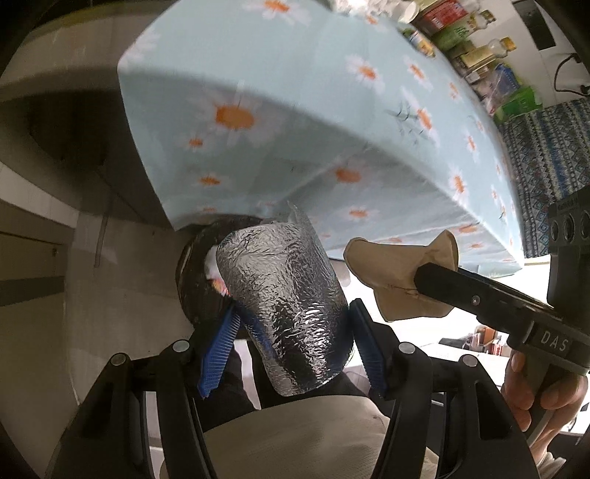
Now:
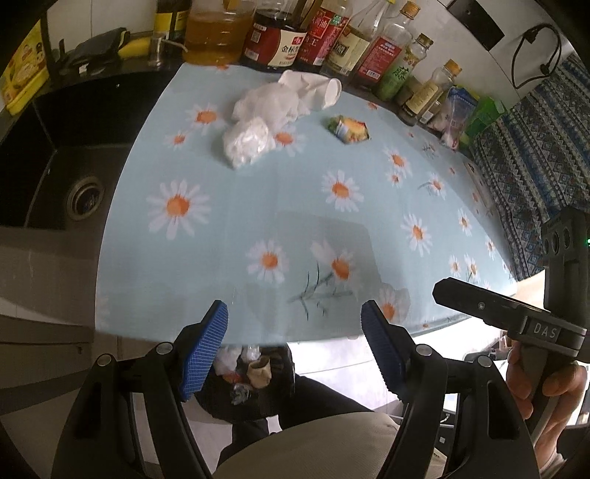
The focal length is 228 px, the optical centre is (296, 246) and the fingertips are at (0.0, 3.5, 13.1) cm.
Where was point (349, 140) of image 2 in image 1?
[420, 48]
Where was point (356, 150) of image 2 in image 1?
[425, 60]
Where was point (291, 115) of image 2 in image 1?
[378, 8]
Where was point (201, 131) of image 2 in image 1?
out of view
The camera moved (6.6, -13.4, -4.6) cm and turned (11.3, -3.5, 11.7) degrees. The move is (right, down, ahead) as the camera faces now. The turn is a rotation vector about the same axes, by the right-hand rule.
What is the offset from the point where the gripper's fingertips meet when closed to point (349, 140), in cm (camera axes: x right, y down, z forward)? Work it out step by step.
Match in image 1: (420, 48)
Lens distortion: too large to triangulate
Estimated depth: about 30.0 cm
Right of the camera: about 7.7 cm
Down from the camera: about -15.4 cm
From the fingertips = (right, down, depth) - fingertips = (7.7, -15.4, 30.0) - (0.0, 3.5, 13.1) = (7.7, -18.9, 16.9) cm
Would the fingertips close on that exact spot? no
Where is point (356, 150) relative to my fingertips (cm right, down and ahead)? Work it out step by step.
Match in image 1: (425, 60)
Lens distortion: too large to triangulate
Estimated depth: about 31.2 cm
Right of the camera: about 9.1 cm
Down from the camera: about -14.3 cm
From the fingertips = (right, down, depth) - fingertips = (9.1, -14.3, 31.2) - (0.0, 3.5, 13.1) = (9.1, -17.8, 18.1) cm
Would the fingertips close on that exact spot? no
